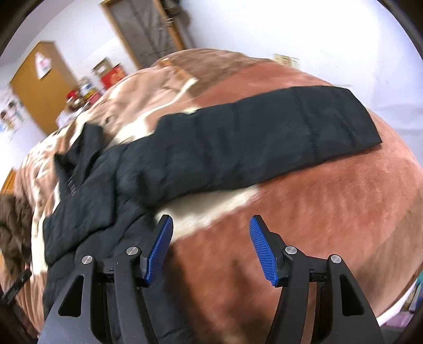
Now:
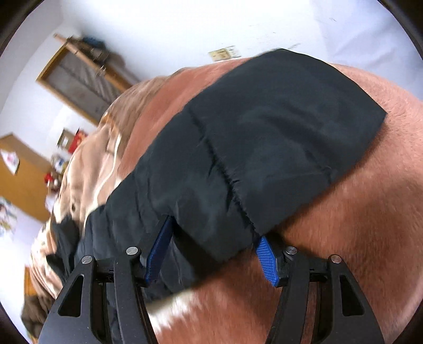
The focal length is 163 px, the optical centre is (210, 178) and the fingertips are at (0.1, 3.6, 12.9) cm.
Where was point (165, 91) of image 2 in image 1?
[261, 68]
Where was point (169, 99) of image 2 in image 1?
[266, 75]
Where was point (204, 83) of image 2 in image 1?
[295, 80]
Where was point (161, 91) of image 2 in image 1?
[257, 66]
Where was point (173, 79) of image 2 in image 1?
[266, 63]
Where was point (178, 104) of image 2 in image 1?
[276, 83]
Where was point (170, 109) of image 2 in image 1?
[268, 82]
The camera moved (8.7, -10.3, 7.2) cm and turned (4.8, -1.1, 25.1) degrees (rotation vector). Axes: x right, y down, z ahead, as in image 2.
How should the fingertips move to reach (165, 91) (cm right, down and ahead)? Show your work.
Same point in image 1: (261, 68)
Lens distortion: too large to triangulate
Estimated depth ≈ 24.3 cm
Right of the camera ≈ -7.7 cm
Down from the camera ≈ -14.9 cm
From the fingertips = (right, down, depth) − fingertips = (-7.7, -14.9, 24.3) − (0.1, 3.6, 12.9) = (-7.8, -18.5, 11.4) cm
Is that point where the fingertips would close? no
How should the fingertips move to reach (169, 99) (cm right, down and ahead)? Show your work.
Same point in image 1: (266, 75)
Lens distortion: too large to triangulate
Estimated depth ≈ 22.2 cm
Right of the camera ≈ -6.2 cm
Down from the camera ≈ -12.1 cm
From the fingertips = (right, down, depth) − fingertips = (-6.2, -12.1, 22.2) − (0.1, 3.6, 12.9) = (-6.3, -15.7, 9.3) cm
Is that point where the fingertips would close? no
